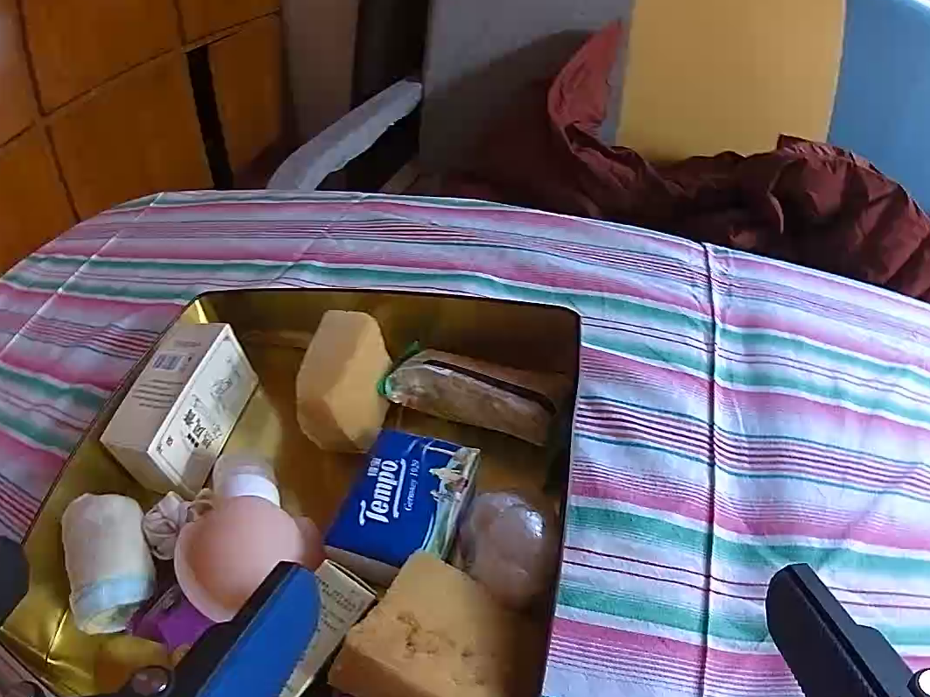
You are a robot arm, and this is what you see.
Q1. Roughly how long would you say the yellow sponge seen at (x=343, y=367) is, in m?
A1. 0.076 metres

